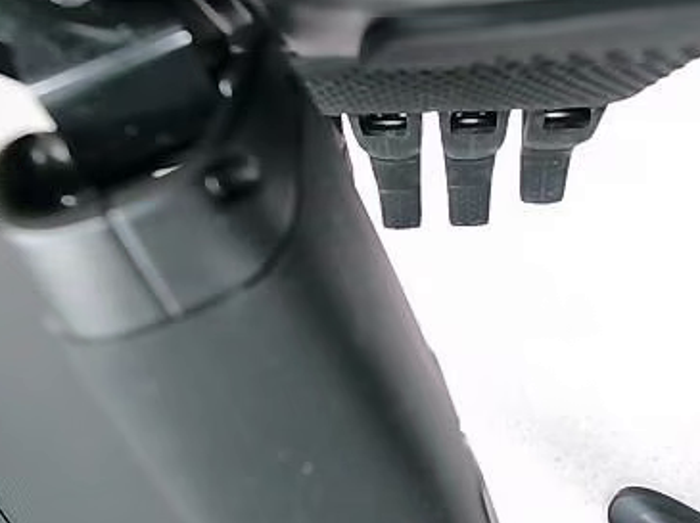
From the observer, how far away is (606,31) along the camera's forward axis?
6.3 centimetres

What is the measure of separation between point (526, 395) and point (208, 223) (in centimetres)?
60.2

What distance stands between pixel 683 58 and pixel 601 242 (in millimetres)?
531

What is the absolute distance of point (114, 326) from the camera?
0.064m

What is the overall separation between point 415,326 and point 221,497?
3.4 cm

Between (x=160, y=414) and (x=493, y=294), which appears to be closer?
(x=160, y=414)

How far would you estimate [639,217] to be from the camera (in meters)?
0.539

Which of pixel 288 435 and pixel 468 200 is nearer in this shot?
pixel 288 435

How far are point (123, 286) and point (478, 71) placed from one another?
0.173 feet

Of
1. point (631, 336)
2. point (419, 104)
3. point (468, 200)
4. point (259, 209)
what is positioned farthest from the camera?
point (631, 336)

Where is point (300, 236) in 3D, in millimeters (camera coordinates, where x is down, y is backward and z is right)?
(-3, -66, -6)

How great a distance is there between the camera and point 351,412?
73 mm

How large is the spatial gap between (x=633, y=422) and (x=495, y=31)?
22.70 inches

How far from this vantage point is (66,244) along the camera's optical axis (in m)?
0.059

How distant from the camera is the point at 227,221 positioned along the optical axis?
61mm

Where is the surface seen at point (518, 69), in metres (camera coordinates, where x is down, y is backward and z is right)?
(-0.026, -0.077, 0.023)

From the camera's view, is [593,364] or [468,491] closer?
[468,491]

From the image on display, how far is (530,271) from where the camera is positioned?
60.2 cm

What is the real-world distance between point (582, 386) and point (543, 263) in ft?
0.437

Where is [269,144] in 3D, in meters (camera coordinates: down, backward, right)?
(-0.013, -0.064, -0.009)

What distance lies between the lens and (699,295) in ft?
1.674

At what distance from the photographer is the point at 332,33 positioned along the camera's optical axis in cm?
6.6

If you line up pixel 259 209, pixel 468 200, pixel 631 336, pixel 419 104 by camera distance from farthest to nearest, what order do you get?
pixel 631 336, pixel 468 200, pixel 419 104, pixel 259 209
